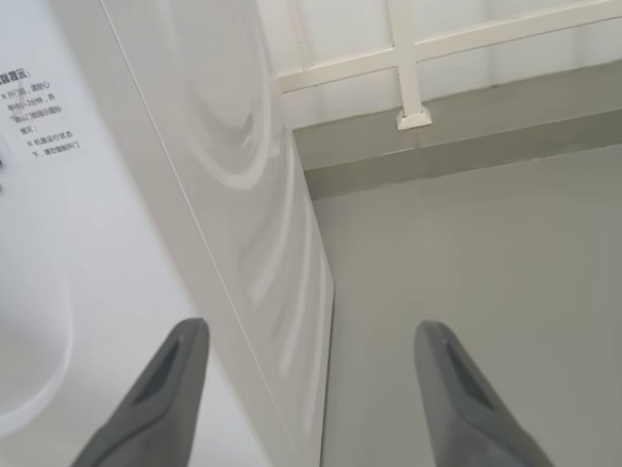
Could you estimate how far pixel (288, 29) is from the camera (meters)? Its depth is about 1.062 m.
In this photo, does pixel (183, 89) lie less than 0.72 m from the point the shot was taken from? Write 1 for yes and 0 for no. 1
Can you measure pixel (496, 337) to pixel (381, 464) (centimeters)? That's roughly 23.0 cm.
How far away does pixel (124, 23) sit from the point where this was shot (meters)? Approximately 0.297 m.
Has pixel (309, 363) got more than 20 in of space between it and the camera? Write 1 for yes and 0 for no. 1
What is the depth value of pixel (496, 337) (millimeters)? I'd estimate 680 mm.
